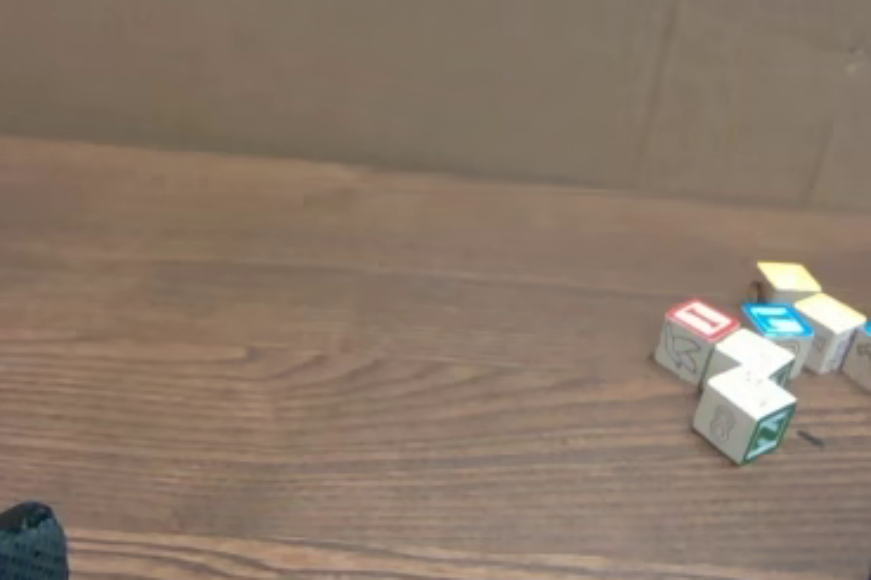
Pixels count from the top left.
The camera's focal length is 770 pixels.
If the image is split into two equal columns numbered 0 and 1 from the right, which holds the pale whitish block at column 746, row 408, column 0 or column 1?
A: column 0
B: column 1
A: column 0
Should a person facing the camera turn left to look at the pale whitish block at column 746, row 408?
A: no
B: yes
B: yes
